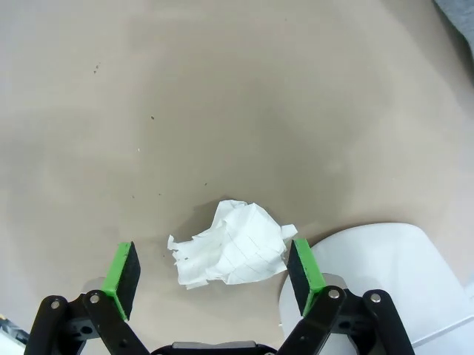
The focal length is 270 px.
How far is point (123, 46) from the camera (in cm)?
10.2
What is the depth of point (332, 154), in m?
0.139
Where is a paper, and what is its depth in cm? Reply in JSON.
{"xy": [239, 251], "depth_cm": 14.6}
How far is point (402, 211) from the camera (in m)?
0.167
